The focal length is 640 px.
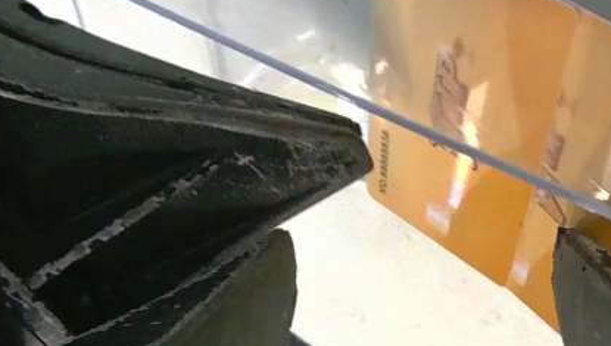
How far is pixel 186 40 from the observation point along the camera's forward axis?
23.0cm

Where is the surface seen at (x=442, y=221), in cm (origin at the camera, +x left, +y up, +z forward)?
(-4.0, -1.4, 18.2)

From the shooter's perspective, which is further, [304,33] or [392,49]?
[304,33]

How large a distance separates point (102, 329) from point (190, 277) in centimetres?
6.4

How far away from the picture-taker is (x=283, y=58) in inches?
7.87

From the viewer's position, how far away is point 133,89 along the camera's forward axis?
5.60 inches

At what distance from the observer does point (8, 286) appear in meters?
0.14

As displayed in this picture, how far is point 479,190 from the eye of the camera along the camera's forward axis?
0.16 m

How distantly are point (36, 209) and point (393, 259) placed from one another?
0.12m

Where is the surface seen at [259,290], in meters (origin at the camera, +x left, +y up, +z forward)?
(0.008, -0.022, 0.120)

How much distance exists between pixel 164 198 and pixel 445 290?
105 millimetres

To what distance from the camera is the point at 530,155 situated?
0.493 feet

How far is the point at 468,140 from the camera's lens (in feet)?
0.53

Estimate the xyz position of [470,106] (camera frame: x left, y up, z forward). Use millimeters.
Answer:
(-42, 17, 155)

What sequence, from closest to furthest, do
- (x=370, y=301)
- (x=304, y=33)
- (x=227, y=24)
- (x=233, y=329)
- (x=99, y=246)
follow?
(x=233, y=329), (x=99, y=246), (x=304, y=33), (x=227, y=24), (x=370, y=301)

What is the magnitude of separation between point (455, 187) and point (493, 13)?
0.167 feet

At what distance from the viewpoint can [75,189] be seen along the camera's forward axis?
0.15 metres

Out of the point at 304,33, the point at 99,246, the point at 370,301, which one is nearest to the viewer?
the point at 99,246

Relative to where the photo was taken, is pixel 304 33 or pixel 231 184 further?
pixel 304 33

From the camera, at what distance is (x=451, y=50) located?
15.2 centimetres

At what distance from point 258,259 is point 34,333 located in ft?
0.18

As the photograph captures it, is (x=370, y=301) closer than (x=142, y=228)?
No
